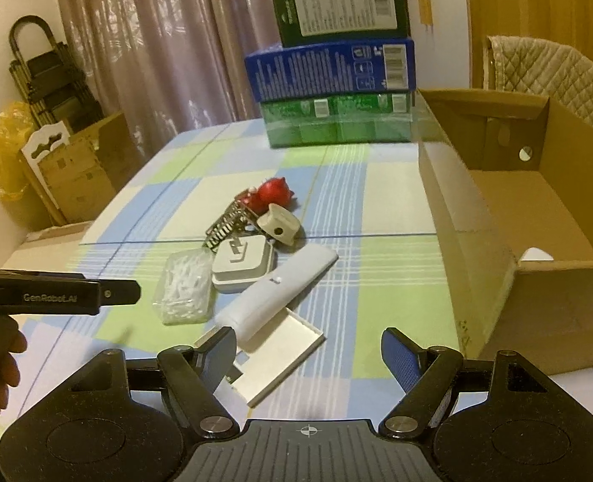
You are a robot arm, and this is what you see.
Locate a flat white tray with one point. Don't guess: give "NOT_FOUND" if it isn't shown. (x=280, y=356)
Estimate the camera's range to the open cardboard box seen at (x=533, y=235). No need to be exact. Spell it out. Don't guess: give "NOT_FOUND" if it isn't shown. Thirty centimetres
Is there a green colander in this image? No
